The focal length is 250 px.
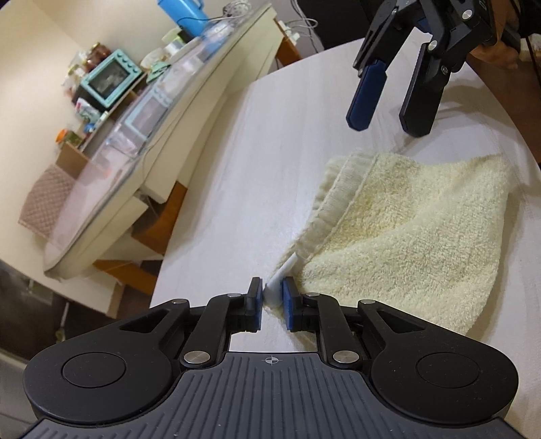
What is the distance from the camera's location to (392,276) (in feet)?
0.428

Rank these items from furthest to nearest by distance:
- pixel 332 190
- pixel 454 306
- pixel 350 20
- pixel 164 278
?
1. pixel 350 20
2. pixel 164 278
3. pixel 332 190
4. pixel 454 306

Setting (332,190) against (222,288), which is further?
(222,288)

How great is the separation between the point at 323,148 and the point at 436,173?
4.44 inches

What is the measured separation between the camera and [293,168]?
23.8 centimetres

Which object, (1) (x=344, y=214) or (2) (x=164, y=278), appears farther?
(2) (x=164, y=278)

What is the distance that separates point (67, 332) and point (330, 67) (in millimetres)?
3060

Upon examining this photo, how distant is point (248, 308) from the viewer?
0.109 metres

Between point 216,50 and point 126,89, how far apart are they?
1.401 metres

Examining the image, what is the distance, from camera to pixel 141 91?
137.6cm

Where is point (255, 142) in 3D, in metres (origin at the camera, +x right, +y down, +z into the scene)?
(-0.019, -0.098, 0.300)

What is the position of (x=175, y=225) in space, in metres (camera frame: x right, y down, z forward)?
(-0.121, 0.003, 0.308)

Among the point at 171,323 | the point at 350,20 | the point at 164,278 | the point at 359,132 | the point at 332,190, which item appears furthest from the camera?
the point at 350,20

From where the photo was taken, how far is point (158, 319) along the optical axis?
0.080m

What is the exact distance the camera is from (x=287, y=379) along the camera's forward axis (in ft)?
0.163

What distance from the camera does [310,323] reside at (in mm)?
101

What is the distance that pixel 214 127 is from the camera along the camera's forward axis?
39.4 cm

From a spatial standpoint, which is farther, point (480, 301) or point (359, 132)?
point (359, 132)

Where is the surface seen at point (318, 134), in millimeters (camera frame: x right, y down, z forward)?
(49, -89, 243)

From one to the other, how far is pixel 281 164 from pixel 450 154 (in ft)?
0.526

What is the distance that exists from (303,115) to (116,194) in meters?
0.233

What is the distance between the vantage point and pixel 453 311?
9.9 cm

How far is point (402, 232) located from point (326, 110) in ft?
0.584
